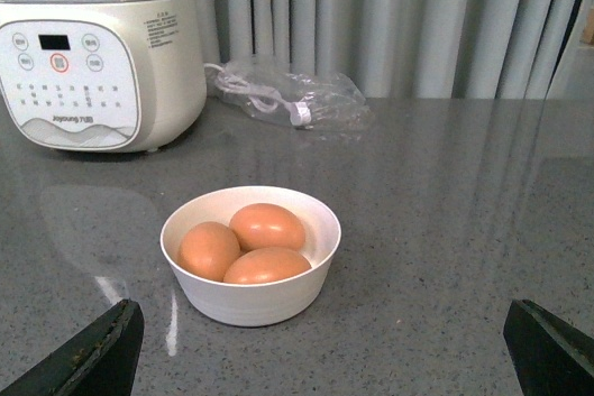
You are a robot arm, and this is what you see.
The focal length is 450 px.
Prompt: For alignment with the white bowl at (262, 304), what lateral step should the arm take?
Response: Left 18mm.

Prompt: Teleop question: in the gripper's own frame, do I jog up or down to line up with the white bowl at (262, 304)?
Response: Down.

